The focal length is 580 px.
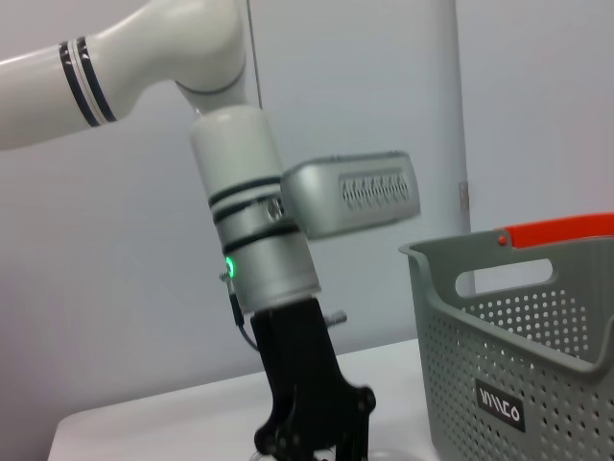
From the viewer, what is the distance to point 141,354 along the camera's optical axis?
80.3 centimetres

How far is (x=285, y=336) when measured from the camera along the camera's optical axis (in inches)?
16.44

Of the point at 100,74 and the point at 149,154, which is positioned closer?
the point at 100,74

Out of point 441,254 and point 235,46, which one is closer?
point 235,46

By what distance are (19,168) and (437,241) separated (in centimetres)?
52.7

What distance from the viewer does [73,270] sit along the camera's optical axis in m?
0.767

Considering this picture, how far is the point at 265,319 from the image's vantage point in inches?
16.62

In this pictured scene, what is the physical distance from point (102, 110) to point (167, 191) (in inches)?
13.97

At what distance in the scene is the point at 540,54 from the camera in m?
0.700

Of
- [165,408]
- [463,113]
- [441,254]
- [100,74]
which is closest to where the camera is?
[100,74]

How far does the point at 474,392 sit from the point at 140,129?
545 mm

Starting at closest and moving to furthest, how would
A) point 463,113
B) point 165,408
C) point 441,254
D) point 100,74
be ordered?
1. point 100,74
2. point 441,254
3. point 165,408
4. point 463,113

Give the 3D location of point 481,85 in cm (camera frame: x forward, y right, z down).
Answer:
(81.2, 23.3, -20.5)

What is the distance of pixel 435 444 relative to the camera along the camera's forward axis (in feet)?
1.785

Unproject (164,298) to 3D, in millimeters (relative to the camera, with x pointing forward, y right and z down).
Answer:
(804, -205, 89)

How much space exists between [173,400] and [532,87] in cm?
60.5

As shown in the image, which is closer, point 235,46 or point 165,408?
point 235,46

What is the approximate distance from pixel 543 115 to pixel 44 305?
26.45 inches

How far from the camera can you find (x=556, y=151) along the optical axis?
2.289ft

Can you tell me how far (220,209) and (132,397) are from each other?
1.527 ft

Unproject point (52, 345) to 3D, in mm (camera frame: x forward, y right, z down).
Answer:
(768, -341, 146)

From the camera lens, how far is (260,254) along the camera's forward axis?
42.9 cm

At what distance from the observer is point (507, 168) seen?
2.584 ft
